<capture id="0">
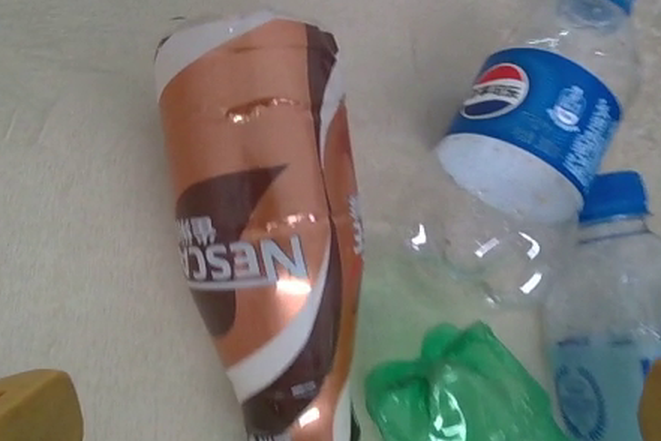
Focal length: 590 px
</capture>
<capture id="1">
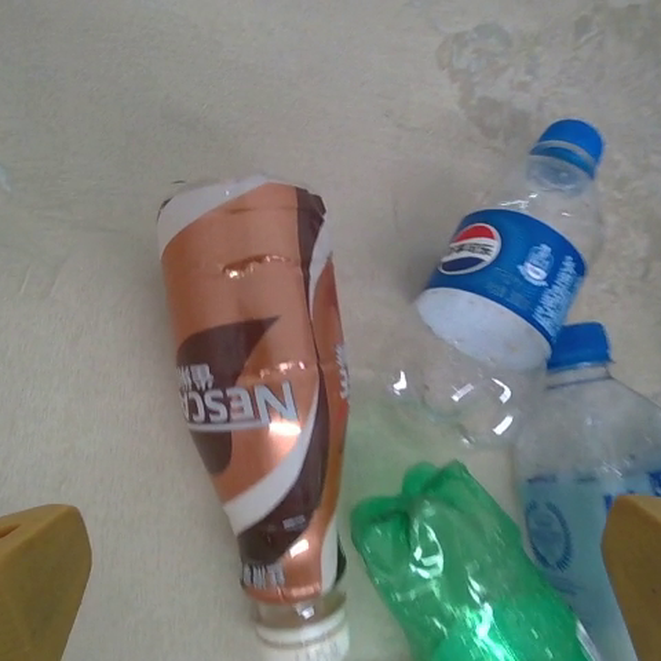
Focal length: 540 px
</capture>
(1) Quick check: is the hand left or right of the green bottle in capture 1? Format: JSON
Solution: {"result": "left"}
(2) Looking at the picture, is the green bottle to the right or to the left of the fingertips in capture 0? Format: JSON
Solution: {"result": "right"}
